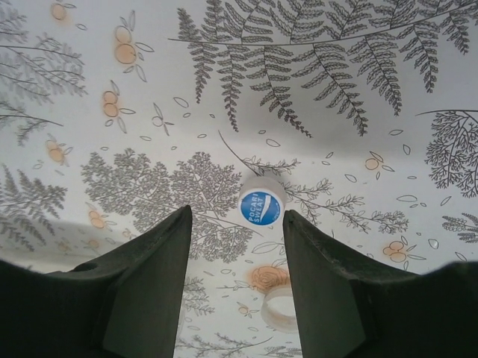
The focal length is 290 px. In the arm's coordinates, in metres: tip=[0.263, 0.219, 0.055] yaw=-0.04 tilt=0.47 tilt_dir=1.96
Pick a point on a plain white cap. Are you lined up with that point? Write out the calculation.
Plain white cap: pixel (278, 309)
Going straight down, the gripper lands at: (245, 196)
Offset right in the picture ≈ 0.023 m
Offset up in the picture ≈ -0.116 m
Picture right, in the arm's axes = (cos(yaw), sin(yaw)) = (cos(-0.04), sin(-0.04)) = (0.999, -0.040)
Picture up, in the arm's axes = (-sin(yaw), cos(yaw)) = (0.040, 0.999)
Move = offset right × picture right + offset up × picture up = 0.023 × (0.999, -0.040) + (-0.116) × (0.040, 0.999) = (0.018, -0.117) m
Goal = tip + move = (0.263, 0.219) + (0.018, -0.117) = (0.281, 0.102) m
Distance to move = √(0.018² + (-0.117)²) = 0.118 m
Lined up (within 0.02 m)? 0.118 ≥ 0.02, so no
